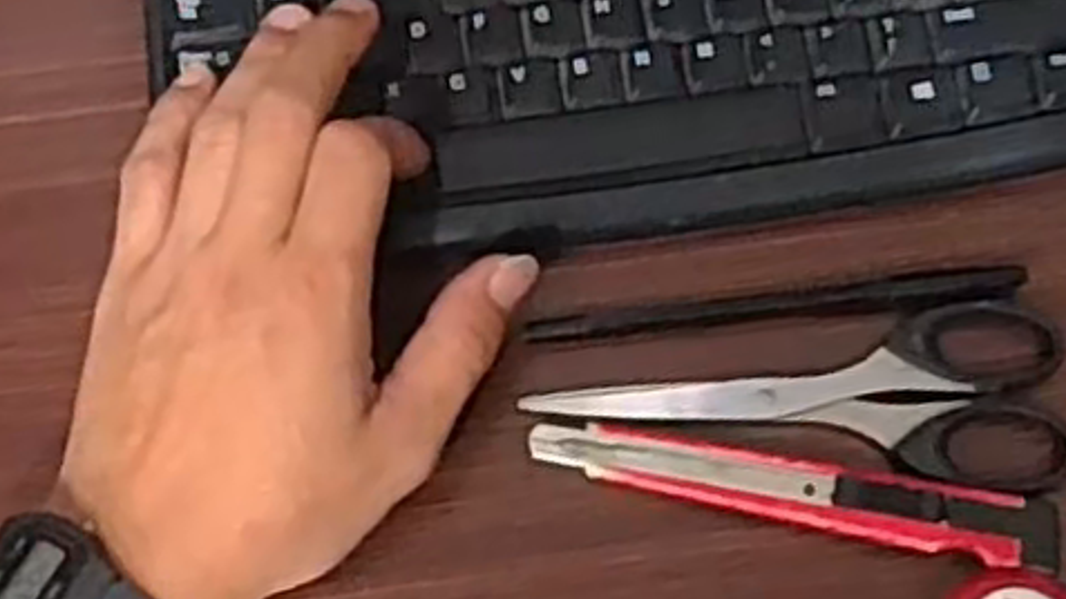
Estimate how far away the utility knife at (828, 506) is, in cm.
40.0
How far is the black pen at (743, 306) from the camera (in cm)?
42.7
